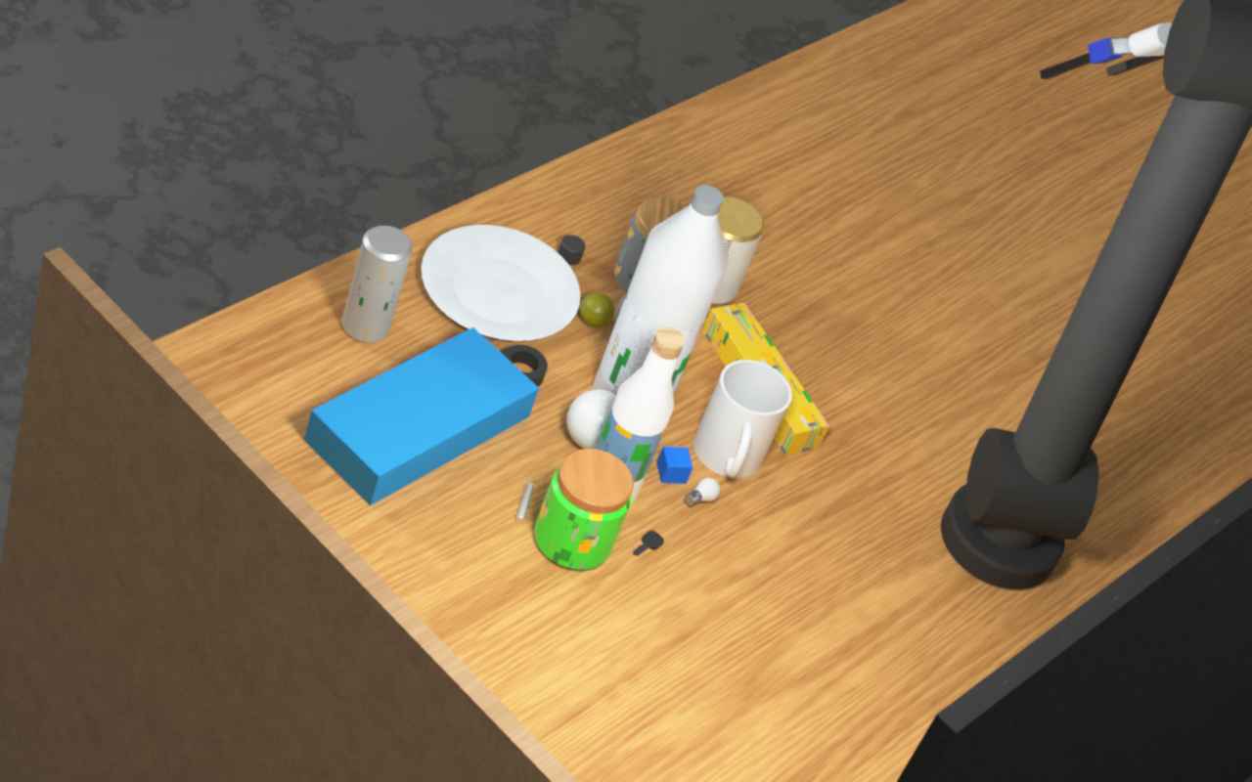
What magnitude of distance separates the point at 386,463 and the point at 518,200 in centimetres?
51.7

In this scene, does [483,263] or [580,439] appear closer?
[580,439]

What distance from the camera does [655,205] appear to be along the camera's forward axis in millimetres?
2828

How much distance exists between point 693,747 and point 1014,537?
46.9 centimetres

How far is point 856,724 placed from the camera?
99.04 inches

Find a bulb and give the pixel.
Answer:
[703,492]

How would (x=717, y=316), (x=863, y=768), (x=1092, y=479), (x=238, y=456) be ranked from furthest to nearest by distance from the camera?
(x=717, y=316)
(x=1092, y=479)
(x=863, y=768)
(x=238, y=456)

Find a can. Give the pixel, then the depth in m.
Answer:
(377,283), 2.633 m

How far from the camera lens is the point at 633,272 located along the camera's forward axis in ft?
9.316

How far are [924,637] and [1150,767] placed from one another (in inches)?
12.45

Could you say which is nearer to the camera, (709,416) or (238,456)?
(238,456)

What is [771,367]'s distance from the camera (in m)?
2.693

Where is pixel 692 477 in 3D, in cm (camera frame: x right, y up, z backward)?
(7.2, -9.4, -269.3)

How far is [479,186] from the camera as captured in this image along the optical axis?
4.026m

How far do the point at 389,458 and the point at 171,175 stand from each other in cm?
145.8

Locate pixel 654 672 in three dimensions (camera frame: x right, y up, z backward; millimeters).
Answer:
(29, -283, -2493)

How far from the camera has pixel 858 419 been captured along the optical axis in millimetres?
2825

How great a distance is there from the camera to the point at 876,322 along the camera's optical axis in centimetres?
295.0

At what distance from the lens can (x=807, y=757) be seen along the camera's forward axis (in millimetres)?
2470
